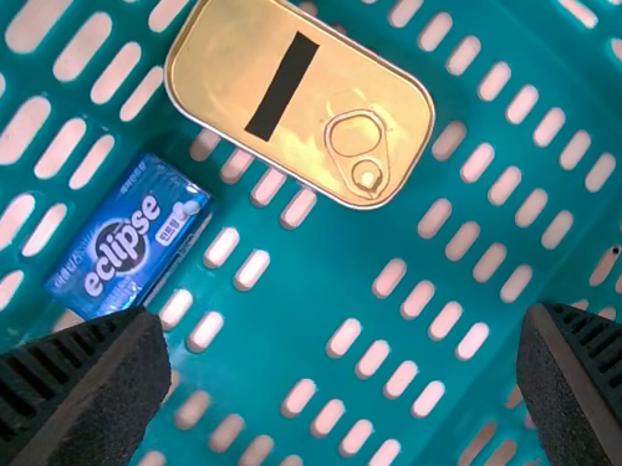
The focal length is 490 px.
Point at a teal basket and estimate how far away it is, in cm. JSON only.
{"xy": [342, 433], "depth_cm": 24.5}
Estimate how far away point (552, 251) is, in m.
0.25
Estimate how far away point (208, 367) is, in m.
0.23
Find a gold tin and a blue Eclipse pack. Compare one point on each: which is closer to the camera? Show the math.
Gold tin: pixel (256, 71), depth: about 18.4 cm
Blue Eclipse pack: pixel (148, 218), depth: about 20.8 cm
Depths: 18.4 < 20.8
Closer: gold tin
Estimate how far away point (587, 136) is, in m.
0.25
